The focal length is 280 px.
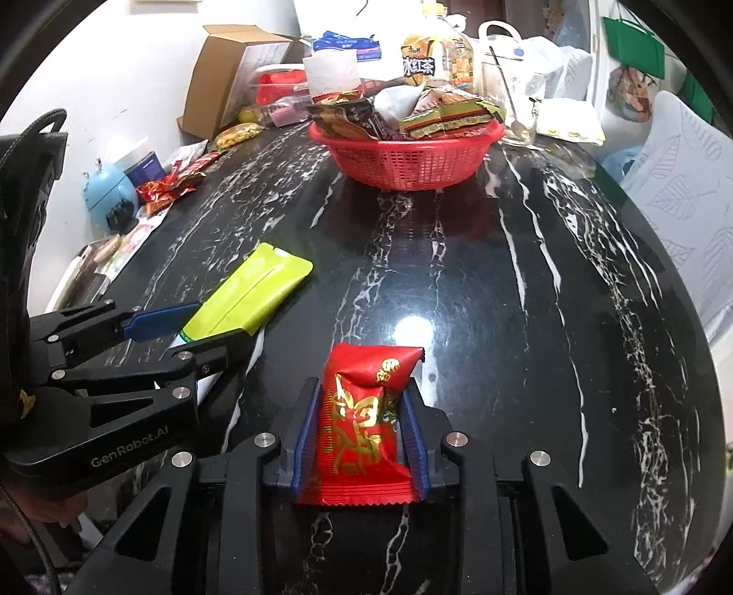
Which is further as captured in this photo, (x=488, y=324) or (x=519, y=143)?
(x=519, y=143)

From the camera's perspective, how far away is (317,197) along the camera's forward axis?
0.242 metres

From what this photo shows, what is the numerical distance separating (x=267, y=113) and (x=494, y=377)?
0.570 metres

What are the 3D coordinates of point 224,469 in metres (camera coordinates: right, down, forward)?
(-0.038, 0.044, 0.063)

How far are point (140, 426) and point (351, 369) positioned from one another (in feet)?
0.262

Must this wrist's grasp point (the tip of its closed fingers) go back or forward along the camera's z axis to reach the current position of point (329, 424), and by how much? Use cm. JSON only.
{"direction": "back", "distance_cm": 2.9}

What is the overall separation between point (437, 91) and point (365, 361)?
0.626 ft

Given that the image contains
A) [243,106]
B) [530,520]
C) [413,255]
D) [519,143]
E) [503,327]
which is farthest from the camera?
[243,106]

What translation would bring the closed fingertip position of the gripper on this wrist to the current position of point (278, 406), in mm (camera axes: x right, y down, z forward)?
(-42, 11, 3)

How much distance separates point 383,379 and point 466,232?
5.35 inches

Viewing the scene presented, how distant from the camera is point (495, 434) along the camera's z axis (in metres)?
0.109

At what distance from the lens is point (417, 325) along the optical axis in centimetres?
14.9

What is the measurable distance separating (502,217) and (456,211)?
0.123 feet

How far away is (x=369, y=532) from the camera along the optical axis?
0.092 meters

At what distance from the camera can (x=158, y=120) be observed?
0.361 metres

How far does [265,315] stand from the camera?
6.27 inches

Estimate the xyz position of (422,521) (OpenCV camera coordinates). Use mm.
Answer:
(26, 87, 92)

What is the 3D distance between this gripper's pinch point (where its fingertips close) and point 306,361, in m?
0.035

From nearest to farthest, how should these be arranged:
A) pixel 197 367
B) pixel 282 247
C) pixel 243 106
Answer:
pixel 197 367, pixel 282 247, pixel 243 106

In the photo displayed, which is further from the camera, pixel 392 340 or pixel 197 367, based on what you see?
pixel 392 340

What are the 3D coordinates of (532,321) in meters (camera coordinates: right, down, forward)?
(0.097, 0.005, 0.139)

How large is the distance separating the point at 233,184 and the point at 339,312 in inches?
10.11

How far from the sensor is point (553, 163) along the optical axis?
24.9 cm

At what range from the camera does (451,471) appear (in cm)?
6.7

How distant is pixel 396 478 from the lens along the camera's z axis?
0.090 metres

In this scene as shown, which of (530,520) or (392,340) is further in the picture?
(392,340)

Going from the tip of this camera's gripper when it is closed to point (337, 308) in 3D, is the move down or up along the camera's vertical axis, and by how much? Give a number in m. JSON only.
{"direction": "up", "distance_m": 0.039}
